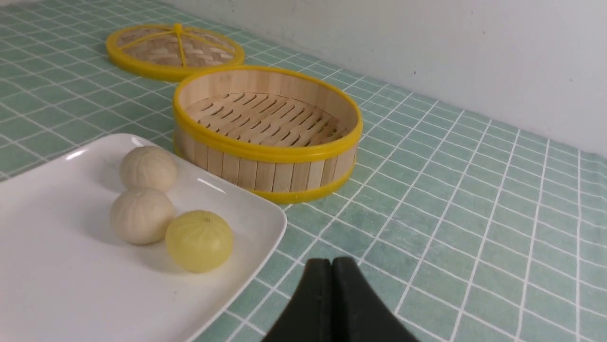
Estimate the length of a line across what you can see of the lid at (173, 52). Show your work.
Real size ~ 22.5 cm
Opposite edges: (109, 55), (242, 49)
Size in pixels = sqrt((242 - 109)**2 + (55 - 49)**2) = 133 px
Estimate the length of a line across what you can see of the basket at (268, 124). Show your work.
Real size ~ 20.8 cm
Opposite edges: (173, 107), (355, 156)
Size in pixels = sqrt((355 - 173)**2 + (156 - 107)**2) = 188 px
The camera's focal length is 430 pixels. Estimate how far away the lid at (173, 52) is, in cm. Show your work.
Depth = focal length * real size / size in pixels = 430 * 22.5 / 133 = 72.7 cm
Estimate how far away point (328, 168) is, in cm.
46.3
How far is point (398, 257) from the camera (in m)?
0.424
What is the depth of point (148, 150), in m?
0.422
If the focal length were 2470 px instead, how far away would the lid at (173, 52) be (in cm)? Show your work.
Depth = focal length * real size / size in pixels = 2470 * 22.5 / 133 = 417.9 cm
